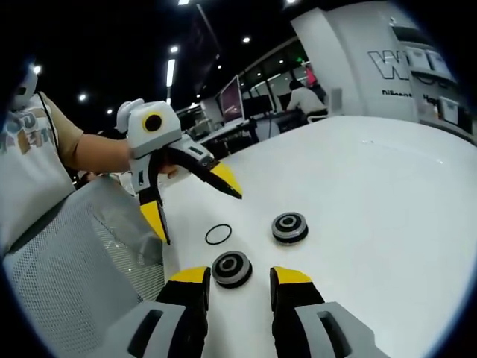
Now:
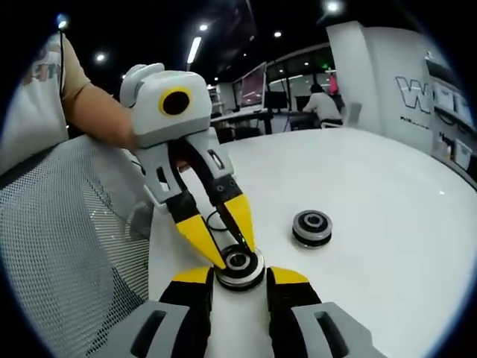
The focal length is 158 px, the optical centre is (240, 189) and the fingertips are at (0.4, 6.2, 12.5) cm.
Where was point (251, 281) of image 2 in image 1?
[240, 278]
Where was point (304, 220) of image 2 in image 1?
[280, 223]
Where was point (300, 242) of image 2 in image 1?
[280, 241]
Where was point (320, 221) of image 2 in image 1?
[294, 221]
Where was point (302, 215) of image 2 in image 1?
[279, 218]
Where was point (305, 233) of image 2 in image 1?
[282, 233]
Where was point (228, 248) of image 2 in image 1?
[221, 255]
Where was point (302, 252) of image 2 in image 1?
[284, 249]
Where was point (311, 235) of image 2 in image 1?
[288, 234]
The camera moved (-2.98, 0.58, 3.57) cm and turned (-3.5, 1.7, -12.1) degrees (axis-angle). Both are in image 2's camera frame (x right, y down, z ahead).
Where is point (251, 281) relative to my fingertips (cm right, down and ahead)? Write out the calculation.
Match in image 1: (240, 278)
Lens distortion: too large to triangulate
Depth by eye: about 10.4 cm
Right of the camera: about 0.8 cm
Down from the camera: about 7.0 cm
Offset = (right, down, depth) - fingertips = (0.8, 7.0, 10.4) - (0.4, 6.2, 12.5) = (0.4, 0.8, -2.1) cm
If I closed now, would that point be between the fingertips? yes
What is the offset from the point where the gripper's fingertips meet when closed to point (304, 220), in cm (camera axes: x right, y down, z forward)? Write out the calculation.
Match in image 1: (280, 223)
Lens distortion: too large to triangulate
Depth by eye: about 14.5 cm
Right of the camera: about 6.3 cm
Down from the camera: about 3.1 cm
Offset = (right, down, depth) - fingertips = (6.3, 3.1, 14.5) - (0.4, 6.2, 12.5) = (5.9, -3.1, 2.0) cm
If I closed now, would that point be between the fingertips? no
